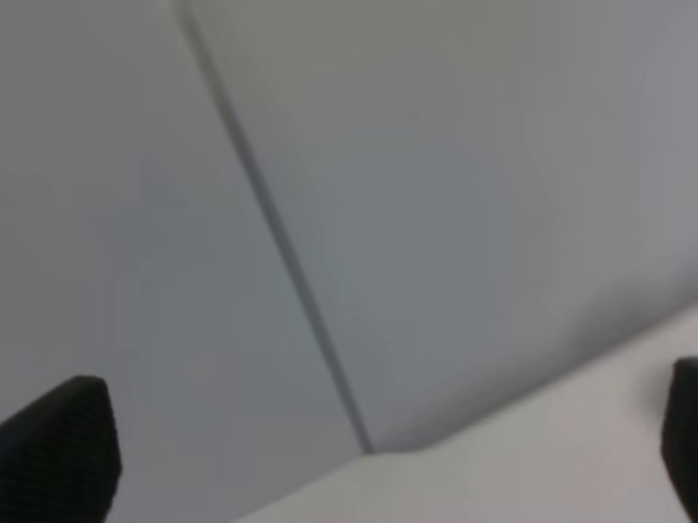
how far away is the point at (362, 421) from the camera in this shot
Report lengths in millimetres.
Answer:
557 millimetres
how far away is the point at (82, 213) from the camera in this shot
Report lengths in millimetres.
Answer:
431 millimetres
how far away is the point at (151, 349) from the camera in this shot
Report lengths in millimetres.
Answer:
481 millimetres
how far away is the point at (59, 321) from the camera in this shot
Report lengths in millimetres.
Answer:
453 millimetres
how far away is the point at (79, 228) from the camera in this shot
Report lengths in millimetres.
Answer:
434 millimetres
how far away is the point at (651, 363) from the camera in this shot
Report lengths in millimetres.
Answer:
538 millimetres
